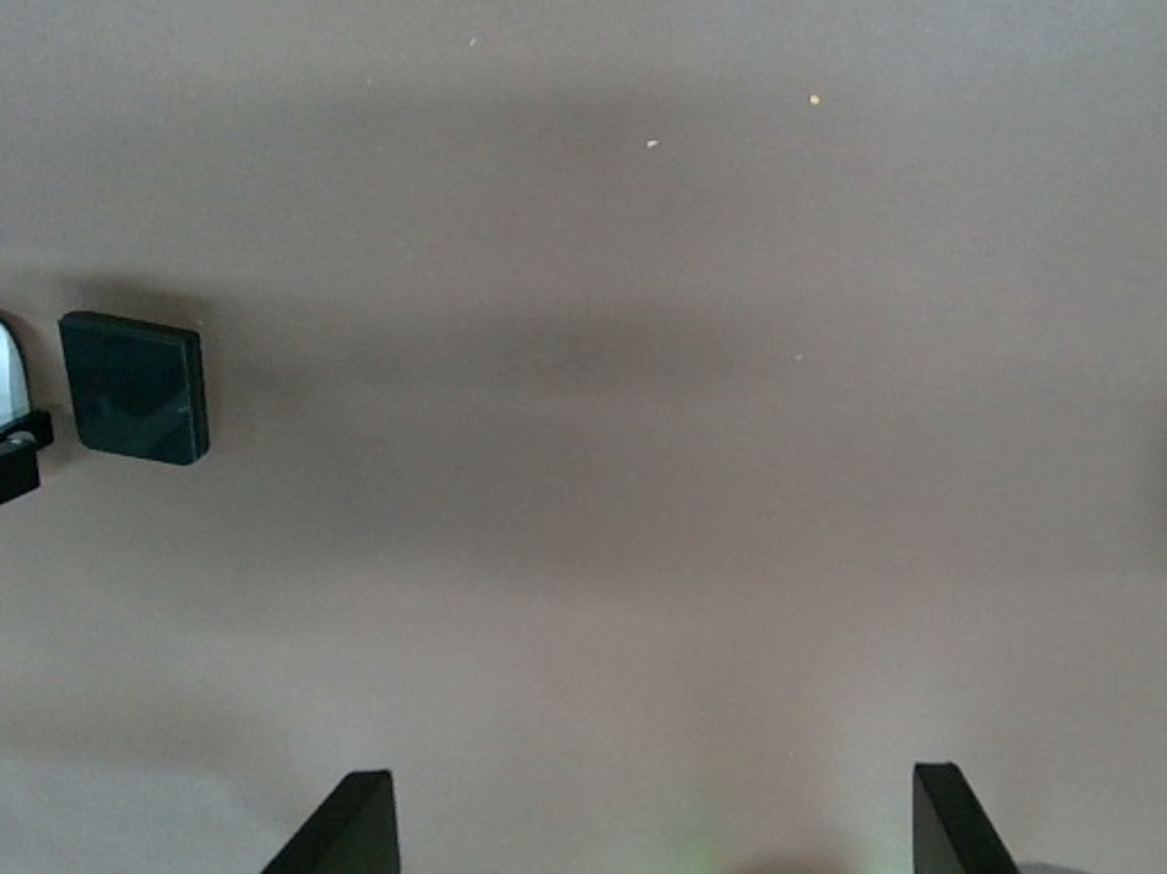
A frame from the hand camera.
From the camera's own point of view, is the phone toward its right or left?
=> Left
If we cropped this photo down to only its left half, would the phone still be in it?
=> Yes
